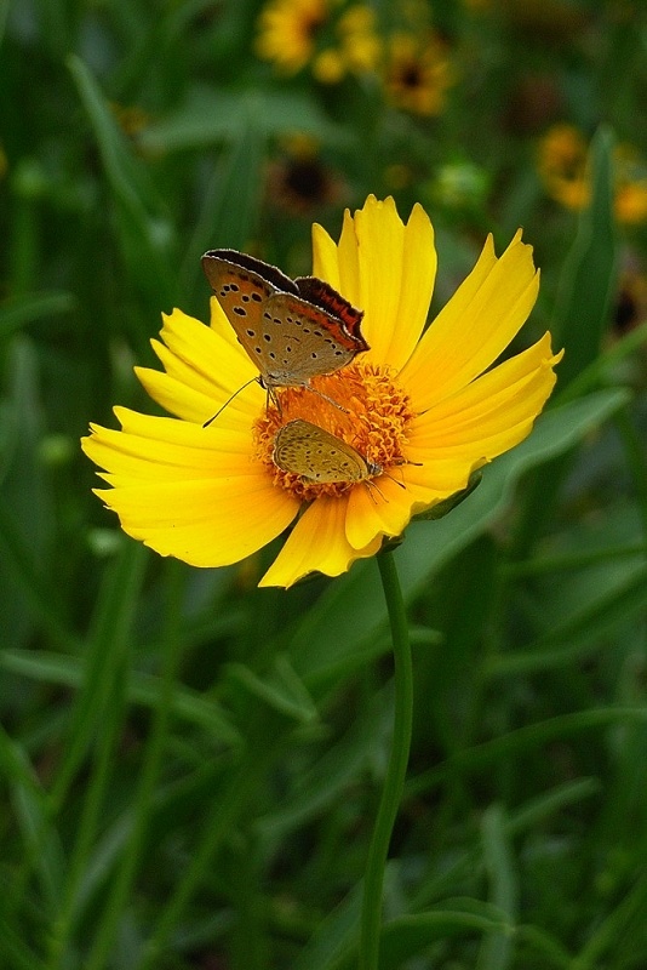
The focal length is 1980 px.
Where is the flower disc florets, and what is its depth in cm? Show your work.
Location: (350, 423)
Edge pixels: (257, 451), (407, 399)
Span in pixels = √((407 - 257)² + (451 - 399)²) = 159 px
Physical span ≈ 1.8 cm
Distance from the camera = focal length × physical span / span in pixels = 1980 × 1.8 / 159 = 22.4 cm
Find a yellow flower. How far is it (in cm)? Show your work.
Location: (378, 397)
Edge pixels: (124, 520), (534, 298)
Span in pixels = √((534 - 124)² + (520 - 298)²) = 466 px
Physical span ≈ 5.1 cm
Distance from the camera = focal length × physical span / span in pixels = 1980 × 5.1 / 466 = 21.7 cm
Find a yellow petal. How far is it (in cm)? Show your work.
Location: (202, 515)
Edge pixels: (106, 503), (292, 518)
Span in pixels = √((292 - 106)² + (518 - 503)²) = 187 px
Physical span ≈ 2.0 cm
Distance from the camera = focal length × physical span / span in pixels = 1980 × 2.0 / 187 = 21.2 cm
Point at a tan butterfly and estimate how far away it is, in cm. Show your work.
Location: (284, 320)
Edge pixels: (202, 257), (344, 366)
Span in pixels = √((344 - 202)² + (366 - 257)²) = 179 px
Physical span ≈ 1.8 cm
Distance from the camera = focal length × physical span / span in pixels = 1980 × 1.8 / 179 = 19.9 cm
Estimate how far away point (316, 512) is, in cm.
21.1
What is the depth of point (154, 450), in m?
0.215
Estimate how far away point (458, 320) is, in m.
0.215
